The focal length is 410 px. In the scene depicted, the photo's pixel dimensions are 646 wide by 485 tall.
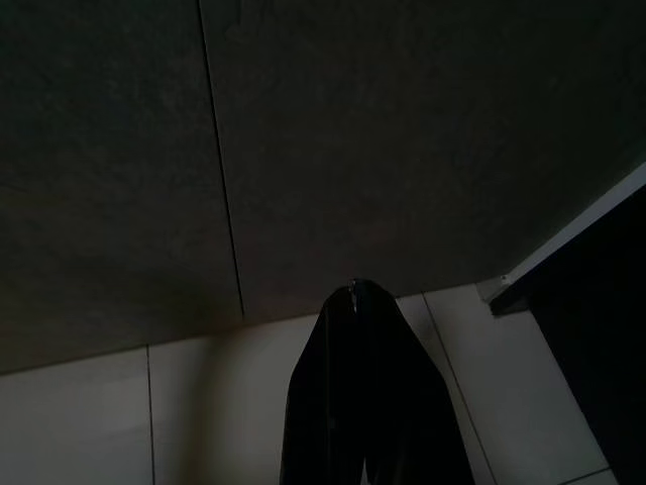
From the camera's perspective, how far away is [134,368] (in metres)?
0.76

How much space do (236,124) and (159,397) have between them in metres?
0.62

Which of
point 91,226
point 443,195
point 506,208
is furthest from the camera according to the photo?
point 506,208

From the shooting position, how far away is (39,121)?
26.7 cm

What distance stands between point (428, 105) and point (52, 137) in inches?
11.31

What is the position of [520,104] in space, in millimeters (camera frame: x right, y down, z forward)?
(179, -118, 373)

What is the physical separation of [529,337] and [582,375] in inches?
4.66

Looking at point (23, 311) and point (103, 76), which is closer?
point (103, 76)

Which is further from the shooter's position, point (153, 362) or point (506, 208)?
point (153, 362)

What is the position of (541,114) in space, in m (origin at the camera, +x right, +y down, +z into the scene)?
(0.210, -0.115, 0.395)

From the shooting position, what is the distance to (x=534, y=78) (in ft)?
1.14

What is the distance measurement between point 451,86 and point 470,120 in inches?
2.23

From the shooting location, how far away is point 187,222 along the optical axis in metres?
0.41

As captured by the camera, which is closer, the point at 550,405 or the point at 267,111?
the point at 267,111

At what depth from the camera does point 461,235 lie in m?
0.61

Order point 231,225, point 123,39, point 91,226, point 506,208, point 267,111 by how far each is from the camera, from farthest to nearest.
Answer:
point 506,208 → point 231,225 → point 91,226 → point 267,111 → point 123,39

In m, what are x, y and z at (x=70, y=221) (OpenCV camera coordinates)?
(-0.229, -0.010, 0.362)

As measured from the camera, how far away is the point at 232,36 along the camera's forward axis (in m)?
0.25

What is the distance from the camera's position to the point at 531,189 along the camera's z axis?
52.9 centimetres

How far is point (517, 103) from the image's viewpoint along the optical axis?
1.218ft

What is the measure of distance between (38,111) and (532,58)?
0.36 meters

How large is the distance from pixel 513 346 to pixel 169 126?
33.08 inches

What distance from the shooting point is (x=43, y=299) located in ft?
1.57
